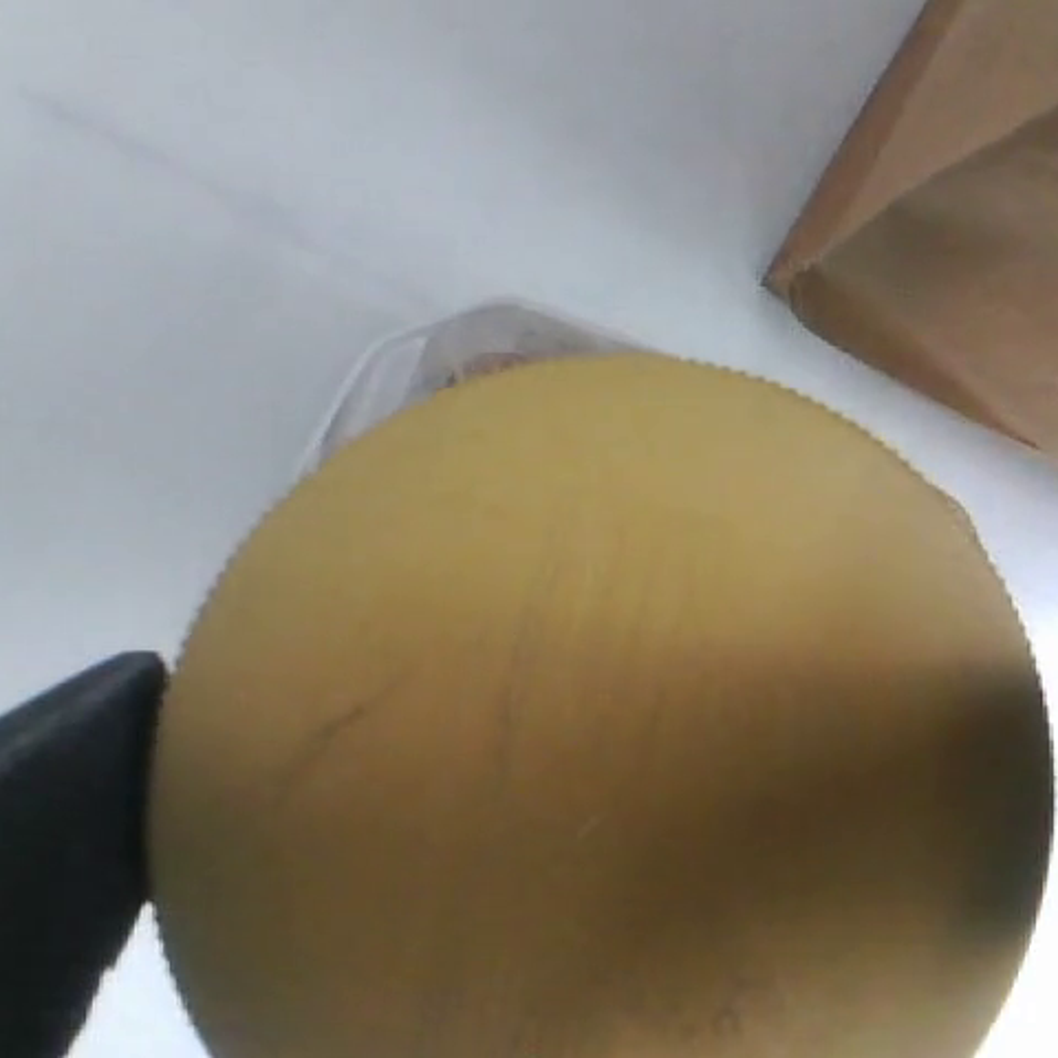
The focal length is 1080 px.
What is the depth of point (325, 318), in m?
0.266
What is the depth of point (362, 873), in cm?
10.9
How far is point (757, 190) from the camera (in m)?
0.276
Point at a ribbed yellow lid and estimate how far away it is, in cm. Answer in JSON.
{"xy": [602, 730], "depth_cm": 11.2}
